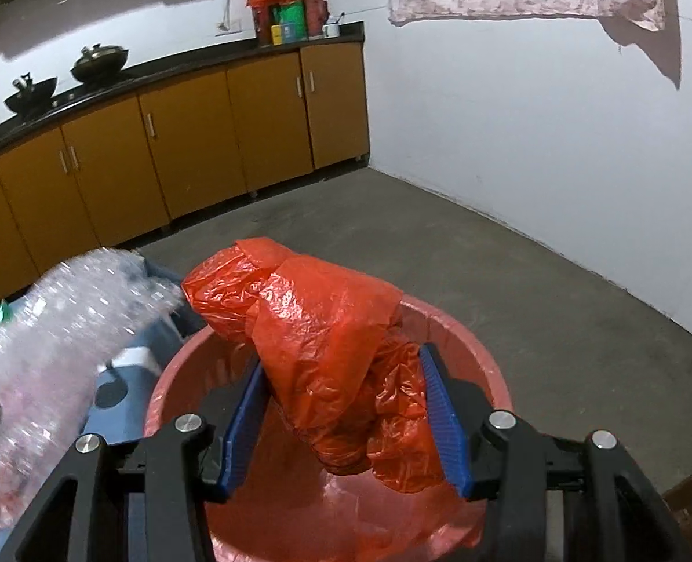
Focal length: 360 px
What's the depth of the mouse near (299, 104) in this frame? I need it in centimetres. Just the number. not in view
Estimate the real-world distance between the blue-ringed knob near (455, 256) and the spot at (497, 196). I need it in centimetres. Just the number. not in the image
